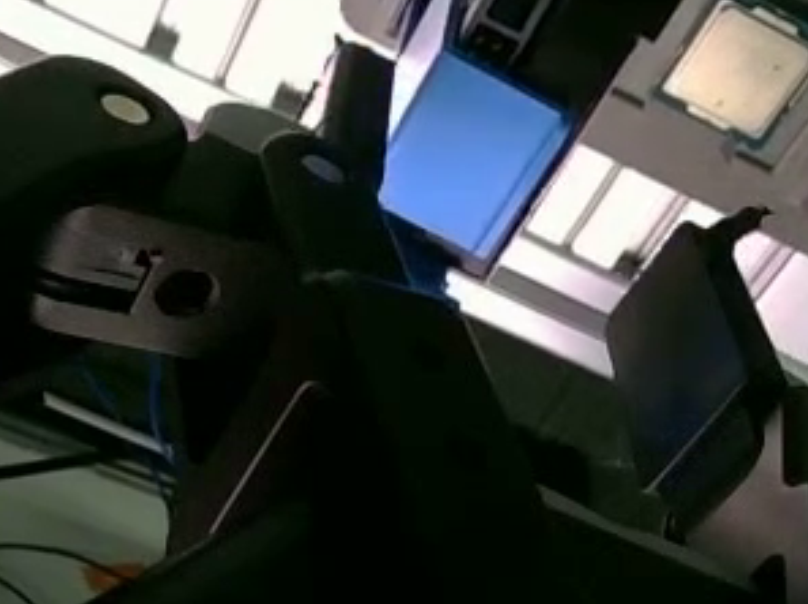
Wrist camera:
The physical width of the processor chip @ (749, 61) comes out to 3.3 centimeters.
